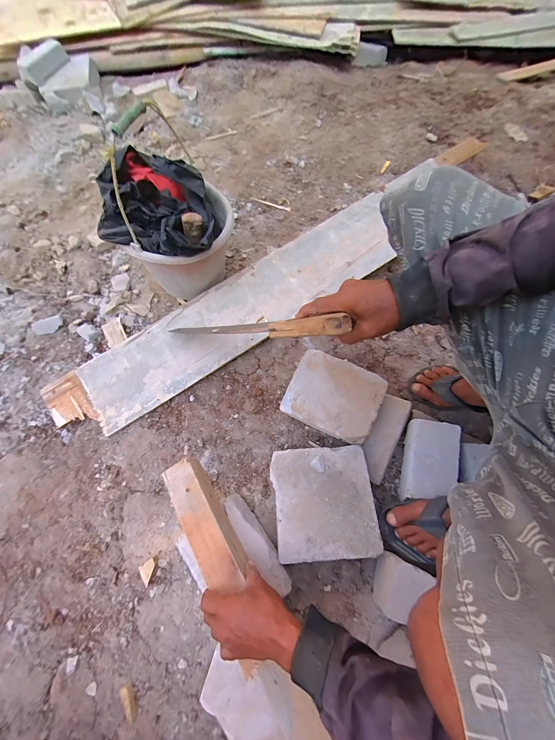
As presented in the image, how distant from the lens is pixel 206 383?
2.241 ft

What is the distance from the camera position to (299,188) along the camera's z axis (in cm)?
93.8

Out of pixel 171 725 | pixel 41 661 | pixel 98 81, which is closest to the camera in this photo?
pixel 171 725

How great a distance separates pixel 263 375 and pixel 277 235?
0.484m

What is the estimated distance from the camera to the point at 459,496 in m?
0.237

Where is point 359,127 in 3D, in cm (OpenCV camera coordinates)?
(32.3, -95.4, 101.5)

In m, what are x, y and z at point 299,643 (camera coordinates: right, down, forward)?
(0.026, 0.330, 0.311)

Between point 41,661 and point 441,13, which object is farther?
point 441,13

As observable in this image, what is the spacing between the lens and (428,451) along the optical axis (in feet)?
1.687

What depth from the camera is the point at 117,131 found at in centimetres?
42.5

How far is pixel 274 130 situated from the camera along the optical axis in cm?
103.0

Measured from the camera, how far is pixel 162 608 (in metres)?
0.516

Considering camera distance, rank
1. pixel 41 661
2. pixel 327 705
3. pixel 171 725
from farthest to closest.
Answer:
1. pixel 41 661
2. pixel 171 725
3. pixel 327 705

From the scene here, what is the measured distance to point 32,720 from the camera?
18.60 inches

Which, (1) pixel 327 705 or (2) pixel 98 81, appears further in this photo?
(2) pixel 98 81

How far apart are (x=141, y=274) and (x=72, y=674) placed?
0.920 m

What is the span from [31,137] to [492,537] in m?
1.870

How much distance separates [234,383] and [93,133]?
1227 mm

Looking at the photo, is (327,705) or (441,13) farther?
(441,13)

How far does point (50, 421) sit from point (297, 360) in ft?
2.095

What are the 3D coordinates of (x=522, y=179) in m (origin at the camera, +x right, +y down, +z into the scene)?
(0.869, -0.676, 0.917)

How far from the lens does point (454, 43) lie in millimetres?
1237

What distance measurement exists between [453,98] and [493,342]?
142.9 centimetres
